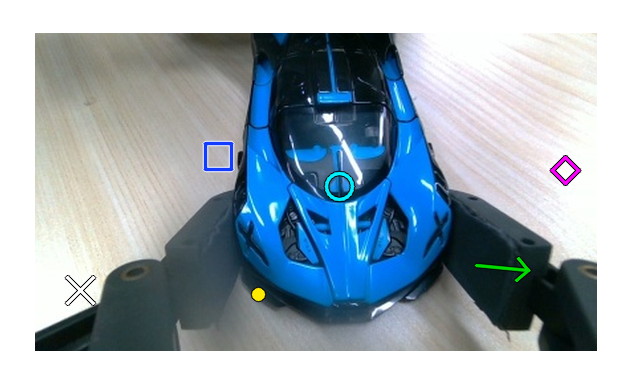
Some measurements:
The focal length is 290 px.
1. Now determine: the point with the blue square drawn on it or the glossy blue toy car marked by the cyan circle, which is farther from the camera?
the point with the blue square drawn on it
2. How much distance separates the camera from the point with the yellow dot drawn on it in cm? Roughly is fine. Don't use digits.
nine centimetres
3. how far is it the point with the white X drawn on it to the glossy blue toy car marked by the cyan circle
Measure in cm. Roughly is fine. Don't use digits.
ten centimetres
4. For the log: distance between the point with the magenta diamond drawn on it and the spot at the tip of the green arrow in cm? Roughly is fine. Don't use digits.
nine centimetres
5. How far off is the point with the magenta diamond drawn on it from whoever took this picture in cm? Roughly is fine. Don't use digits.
twelve centimetres
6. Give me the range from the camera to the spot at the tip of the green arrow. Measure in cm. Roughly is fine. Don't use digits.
six centimetres
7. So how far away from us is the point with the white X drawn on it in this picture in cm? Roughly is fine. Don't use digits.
ten centimetres
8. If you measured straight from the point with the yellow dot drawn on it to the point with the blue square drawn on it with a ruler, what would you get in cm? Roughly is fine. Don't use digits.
six centimetres
